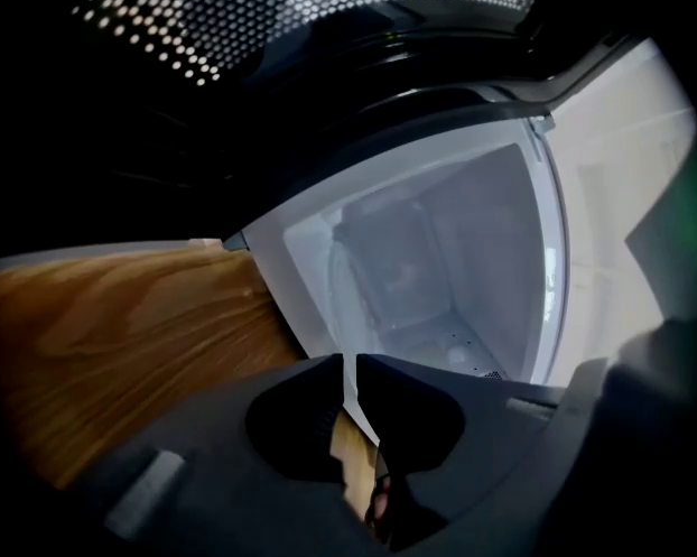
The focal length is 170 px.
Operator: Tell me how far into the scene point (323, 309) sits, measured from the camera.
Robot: Depth: 12.8 centimetres.
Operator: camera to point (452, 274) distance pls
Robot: It's roughly 34.3 centimetres from the lens.
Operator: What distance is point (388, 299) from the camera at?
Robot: I'd say 42.0 centimetres.
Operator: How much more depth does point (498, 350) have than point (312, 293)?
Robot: Around 8.9 centimetres, I think.
